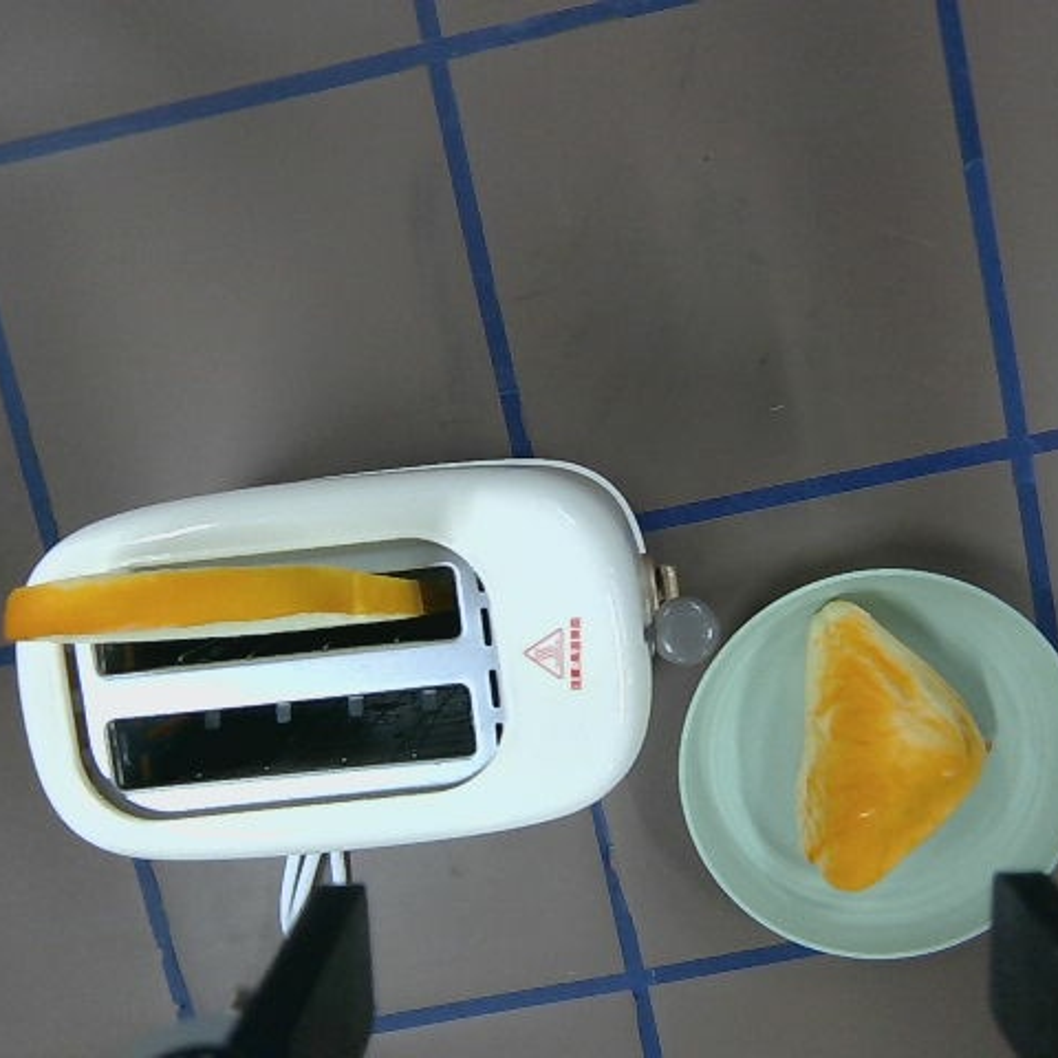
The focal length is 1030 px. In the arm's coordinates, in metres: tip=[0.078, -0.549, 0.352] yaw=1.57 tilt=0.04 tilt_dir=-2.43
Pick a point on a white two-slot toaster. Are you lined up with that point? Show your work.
White two-slot toaster: at (488, 715)
Going straight down, the gripper lands at: (649, 647)
Gap right in the picture ≈ -0.057 m
Gap up in the picture ≈ -0.021 m
Picture right, in the arm's axes = (cos(yaw), sin(yaw)) = (cos(1.57), sin(1.57)) = (0.001, 1.000)
Picture up, in the arm's axes = (-sin(yaw), cos(yaw)) = (-1.000, 0.001)
Move = gap right · picture right + gap up · picture up = -0.057 · (0.001, 1.000) + (-0.021) · (-1.000, 0.001) = (0.021, -0.057) m
Goal = tip + move = (0.078, -0.549) + (0.021, -0.057) = (0.099, -0.606) m
Length of the move = √(0.021² + (-0.057)²) = 0.061 m
Lined up (within 0.02 m)? 0.061 ≥ 0.02, so no
